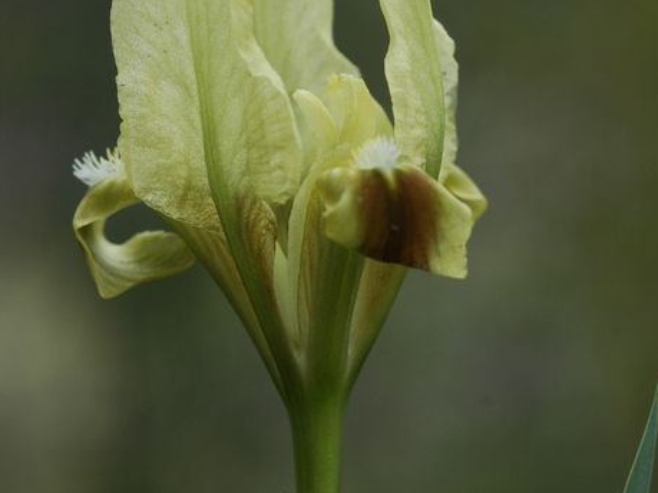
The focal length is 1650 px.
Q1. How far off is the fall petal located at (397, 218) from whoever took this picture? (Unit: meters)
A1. 0.194 m.

